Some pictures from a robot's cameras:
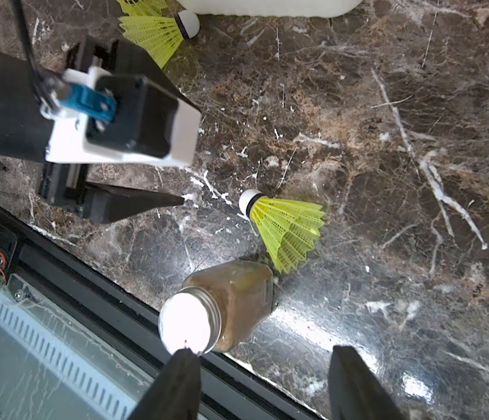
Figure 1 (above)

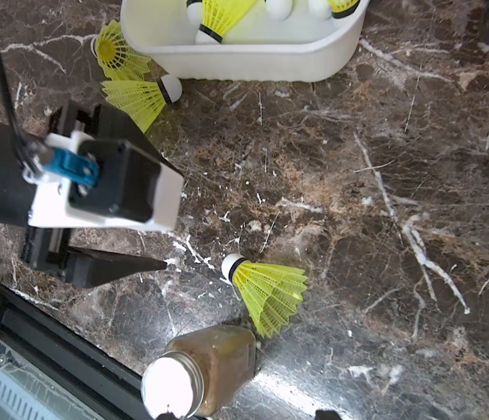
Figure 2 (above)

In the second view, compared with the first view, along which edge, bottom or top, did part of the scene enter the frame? top
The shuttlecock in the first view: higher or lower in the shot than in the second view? higher
